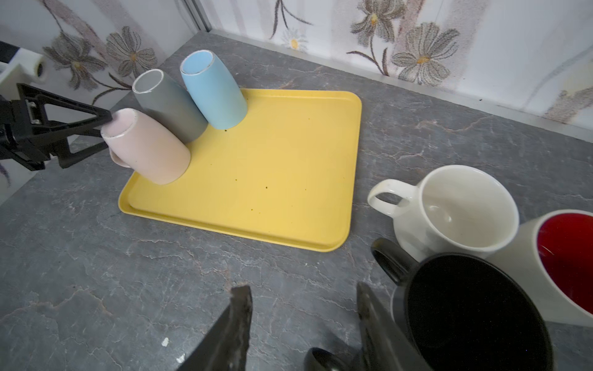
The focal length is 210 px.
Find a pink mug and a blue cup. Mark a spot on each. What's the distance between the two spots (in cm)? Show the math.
Pink mug: at (145, 147), depth ≈ 30.5 cm
Blue cup: at (213, 88), depth ≈ 33.5 cm
Gap in the image plane ≈ 12.7 cm
Depth gap = 33.5 − 30.5 = 3.0 cm
Straight-line distance = √(gap in the image plane² + depth gap²) = √(12.7² + 3.0²) = 13.0 cm
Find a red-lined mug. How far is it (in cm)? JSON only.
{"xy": [538, 271], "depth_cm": 17.2}
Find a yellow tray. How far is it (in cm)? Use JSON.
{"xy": [266, 182], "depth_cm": 33.5}
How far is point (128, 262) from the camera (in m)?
0.313
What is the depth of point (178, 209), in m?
0.337
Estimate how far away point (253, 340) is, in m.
0.247
